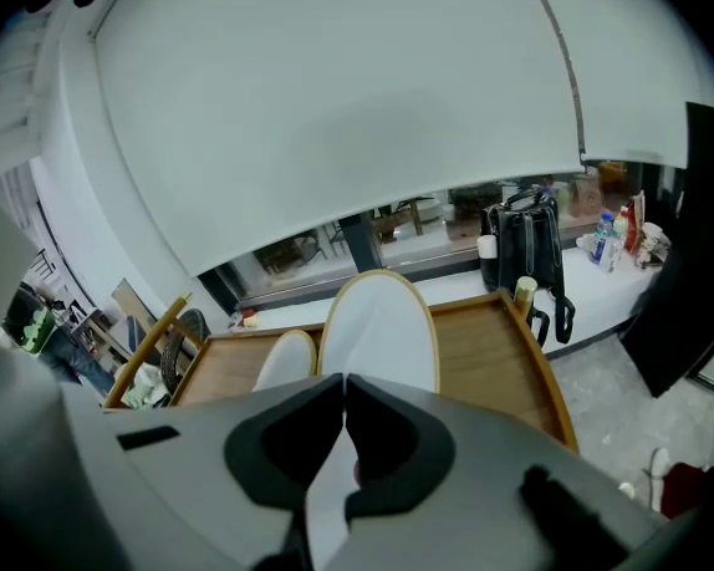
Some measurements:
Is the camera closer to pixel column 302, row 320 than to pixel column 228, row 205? No.
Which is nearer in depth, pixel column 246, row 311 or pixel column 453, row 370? pixel column 453, row 370
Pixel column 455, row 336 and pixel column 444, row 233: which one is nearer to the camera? pixel column 455, row 336
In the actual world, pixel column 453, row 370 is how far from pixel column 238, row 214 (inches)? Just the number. 29.4
